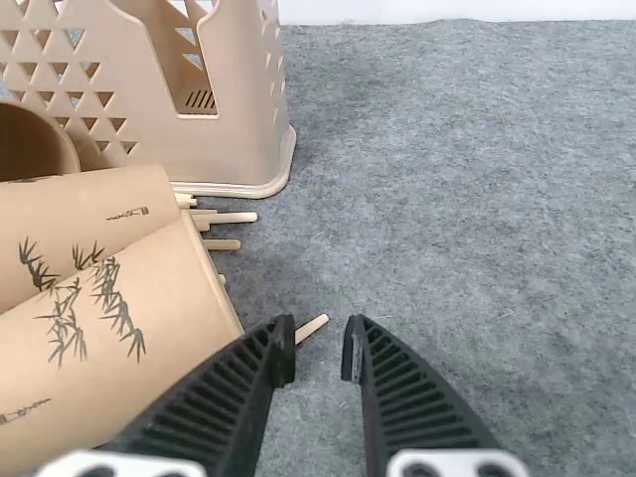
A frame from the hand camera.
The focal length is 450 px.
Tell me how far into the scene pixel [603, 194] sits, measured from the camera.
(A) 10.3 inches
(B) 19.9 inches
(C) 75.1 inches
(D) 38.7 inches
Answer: A
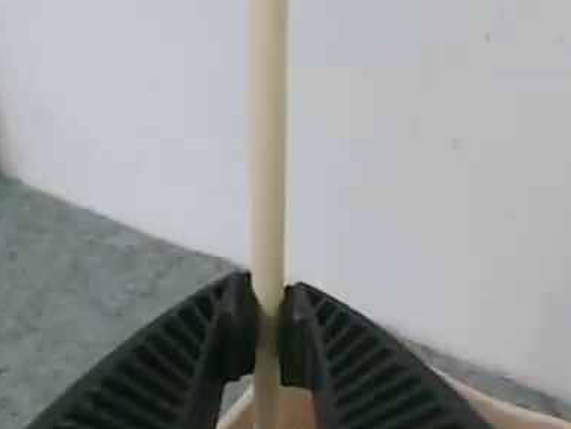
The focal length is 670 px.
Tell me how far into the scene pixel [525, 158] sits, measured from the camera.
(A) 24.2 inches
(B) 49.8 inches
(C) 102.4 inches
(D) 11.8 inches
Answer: D
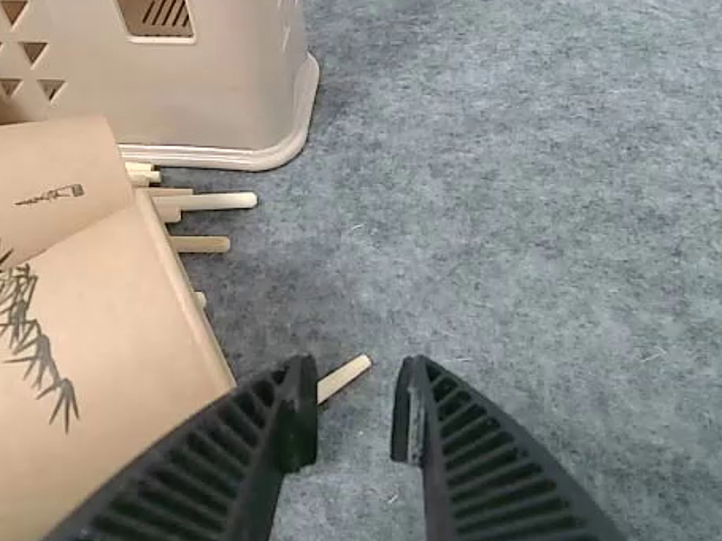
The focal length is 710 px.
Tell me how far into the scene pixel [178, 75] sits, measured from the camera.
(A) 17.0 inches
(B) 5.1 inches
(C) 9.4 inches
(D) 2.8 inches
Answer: C
